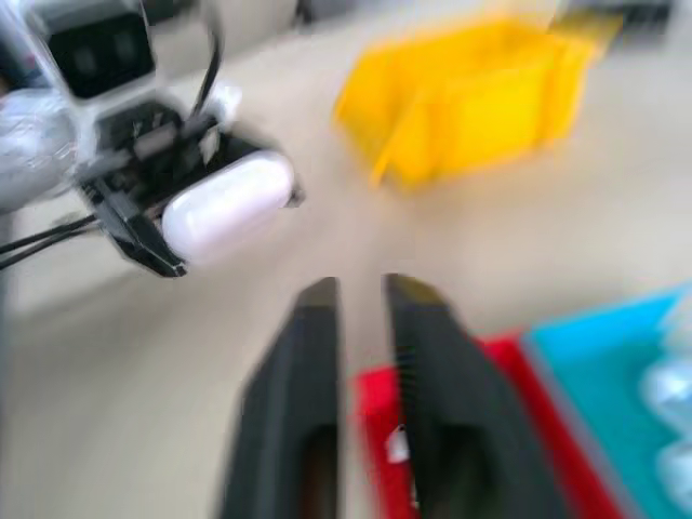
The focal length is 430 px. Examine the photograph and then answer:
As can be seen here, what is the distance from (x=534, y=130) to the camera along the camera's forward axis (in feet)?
1.09

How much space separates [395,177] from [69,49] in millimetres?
234

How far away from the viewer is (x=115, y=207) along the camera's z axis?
0.645ft

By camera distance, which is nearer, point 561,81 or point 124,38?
point 124,38

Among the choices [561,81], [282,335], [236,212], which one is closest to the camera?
[282,335]

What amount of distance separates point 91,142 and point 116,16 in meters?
0.06

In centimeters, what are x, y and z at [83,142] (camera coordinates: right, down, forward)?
(-13.4, -6.1, 22.0)

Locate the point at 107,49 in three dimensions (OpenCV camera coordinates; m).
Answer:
(-0.109, -0.099, 0.197)

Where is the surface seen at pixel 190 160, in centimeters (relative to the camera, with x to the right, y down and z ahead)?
(-8.3, -5.5, 23.6)

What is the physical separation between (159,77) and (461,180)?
22.7cm

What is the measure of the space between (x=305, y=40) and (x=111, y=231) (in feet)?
2.26

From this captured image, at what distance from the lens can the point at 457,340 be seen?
0.07 meters

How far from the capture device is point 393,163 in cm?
32.3

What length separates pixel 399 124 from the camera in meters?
0.29

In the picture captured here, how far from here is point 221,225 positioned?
0.570 ft

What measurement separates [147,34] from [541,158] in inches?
11.46

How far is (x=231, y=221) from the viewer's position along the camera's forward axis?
176mm

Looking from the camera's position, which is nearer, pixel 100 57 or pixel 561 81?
pixel 100 57

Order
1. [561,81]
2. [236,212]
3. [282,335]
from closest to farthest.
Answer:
[282,335]
[236,212]
[561,81]

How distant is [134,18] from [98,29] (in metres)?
0.02

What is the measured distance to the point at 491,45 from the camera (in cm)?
38.6

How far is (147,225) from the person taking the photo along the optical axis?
190mm

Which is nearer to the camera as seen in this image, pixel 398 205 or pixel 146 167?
pixel 146 167
